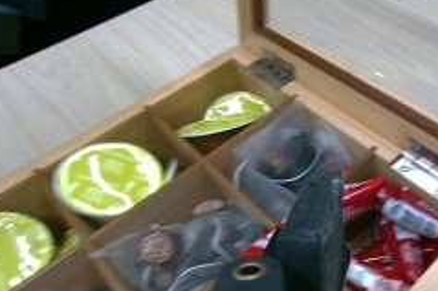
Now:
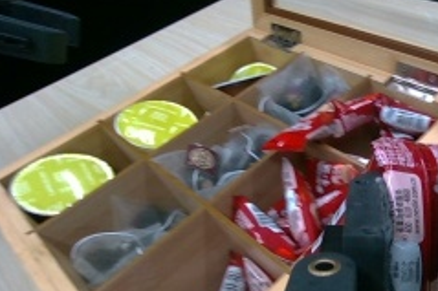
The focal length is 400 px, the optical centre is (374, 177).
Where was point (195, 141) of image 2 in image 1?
[151, 220]
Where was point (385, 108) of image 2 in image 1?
[390, 202]
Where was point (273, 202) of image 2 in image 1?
out of view
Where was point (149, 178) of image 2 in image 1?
[91, 263]
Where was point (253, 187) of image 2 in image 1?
out of view
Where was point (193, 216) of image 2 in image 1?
out of view
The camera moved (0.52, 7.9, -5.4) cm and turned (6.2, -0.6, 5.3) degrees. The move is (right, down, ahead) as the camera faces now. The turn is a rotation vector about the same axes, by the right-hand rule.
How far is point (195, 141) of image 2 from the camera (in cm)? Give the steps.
Same point in image 1: (151, 220)
Lens distortion: small
Without the rotation = (151, 220) rotated by (-6.2, 0.6, -5.3) degrees = (159, 285)
Parallax in y = 285 - 141 = 144 px
Pixels from centre = 285 - 177 = 108 px
Depth = (focal length * move down - pixels from centre * move ahead) / parallax = (400 * 7.9 - 108 * (-5.4)) / 144 = (3160 - (-583.2)) / 144 = 3743.2 / 144 = 26.0 cm
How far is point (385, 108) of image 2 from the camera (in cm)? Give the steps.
Same point in image 1: (390, 202)
Lens distortion: small
Without the rotation = (390, 202) rotated by (-6.2, 0.6, -5.3) degrees = (399, 244)
Parallax in y = 244 - 108 = 136 px
Pixels from centre = 244 - 177 = 67 px
Depth = (focal length * move down - pixels from centre * move ahead) / parallax = (400 * 7.9 - 67 * (-5.4)) / 136 = (3160 - (-361.8)) / 136 = 3521.8 / 136 = 25.9 cm
